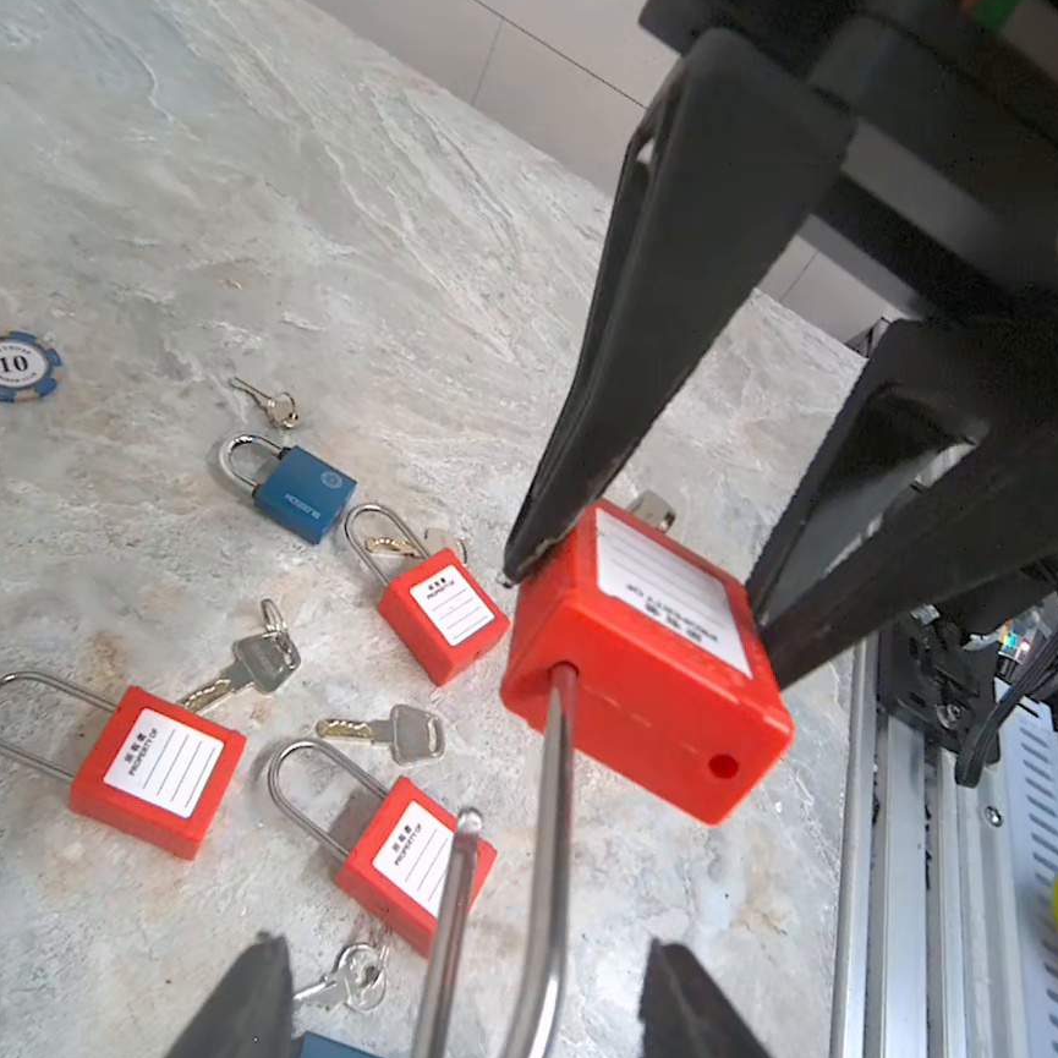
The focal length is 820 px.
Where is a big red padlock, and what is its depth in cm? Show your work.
Pixel: (437, 606)
Edges: (379, 611), (456, 552)
Span in pixels = √((456 − 379)² + (611 − 552)²) = 97 px
True span ≈ 4.3 cm
Distance = focal length × true span / span in pixels = 820 × 4.3 / 97 = 36.4 cm
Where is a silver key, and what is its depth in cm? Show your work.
Pixel: (412, 728)
Edges: (316, 734), (445, 734)
Span in pixels = 445 − 316 = 129 px
True span ≈ 5.4 cm
Distance = focal length × true span / span in pixels = 820 × 5.4 / 129 = 34.3 cm
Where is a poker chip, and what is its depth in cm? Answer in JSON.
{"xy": [12, 361], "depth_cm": 37.4}
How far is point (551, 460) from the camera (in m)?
0.134
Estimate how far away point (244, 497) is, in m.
0.379
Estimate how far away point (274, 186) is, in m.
0.527
